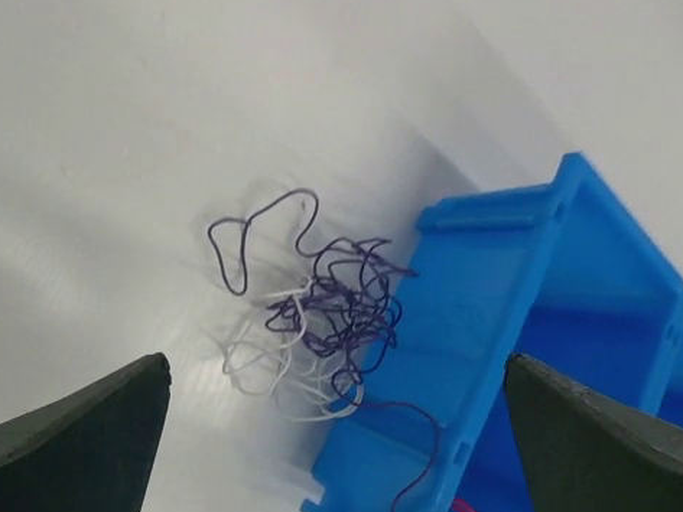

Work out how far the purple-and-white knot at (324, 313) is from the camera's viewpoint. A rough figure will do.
Approx. 35cm
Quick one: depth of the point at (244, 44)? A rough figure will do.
Approx. 32cm
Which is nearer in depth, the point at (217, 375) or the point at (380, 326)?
The point at (217, 375)
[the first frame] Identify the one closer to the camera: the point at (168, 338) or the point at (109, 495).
The point at (109, 495)
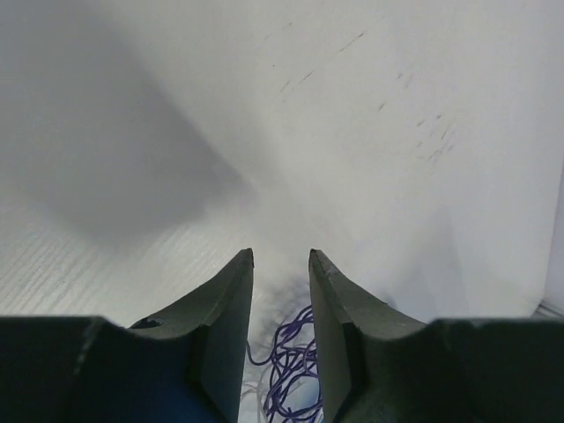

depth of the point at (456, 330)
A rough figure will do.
Approx. 3cm
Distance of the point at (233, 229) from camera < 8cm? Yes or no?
No
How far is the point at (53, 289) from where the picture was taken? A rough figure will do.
Approx. 13cm
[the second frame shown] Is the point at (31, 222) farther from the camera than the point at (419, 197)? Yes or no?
No
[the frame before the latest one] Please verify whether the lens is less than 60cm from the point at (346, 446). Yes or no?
Yes
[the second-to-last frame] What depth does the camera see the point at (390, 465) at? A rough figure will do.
Approx. 29cm
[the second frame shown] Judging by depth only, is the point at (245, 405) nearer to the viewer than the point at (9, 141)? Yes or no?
No
